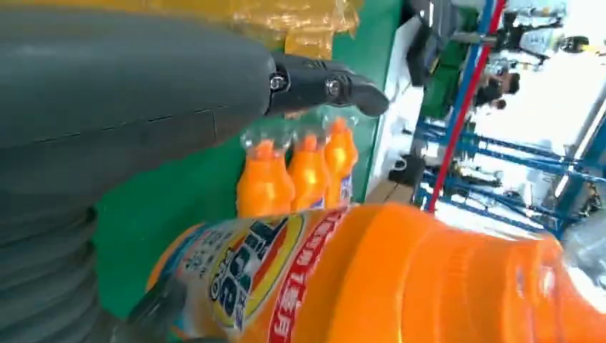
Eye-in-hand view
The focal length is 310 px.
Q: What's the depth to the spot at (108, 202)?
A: Roughly 256 millimetres.
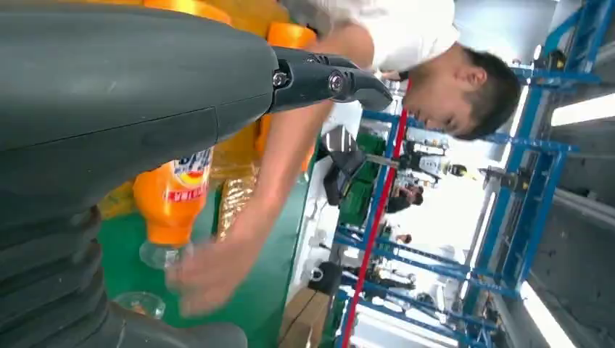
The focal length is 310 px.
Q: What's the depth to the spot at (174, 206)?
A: Roughly 320 millimetres.
